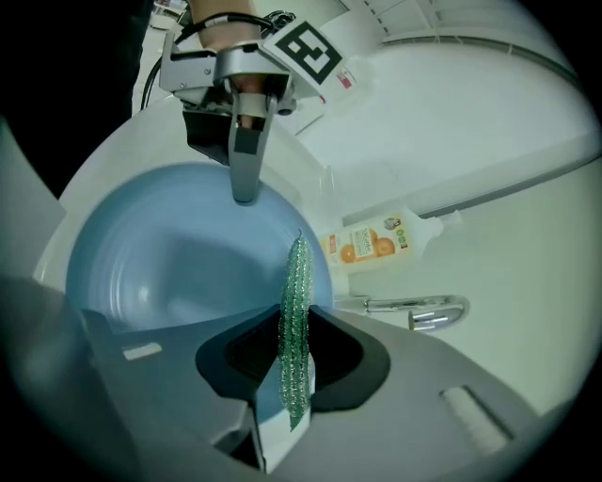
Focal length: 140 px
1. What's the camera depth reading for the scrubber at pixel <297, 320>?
approx. 8.8cm
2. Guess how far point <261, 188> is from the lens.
approx. 14.8cm
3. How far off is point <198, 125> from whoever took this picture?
approx. 10.7cm
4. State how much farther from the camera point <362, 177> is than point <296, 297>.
approx. 33.8cm
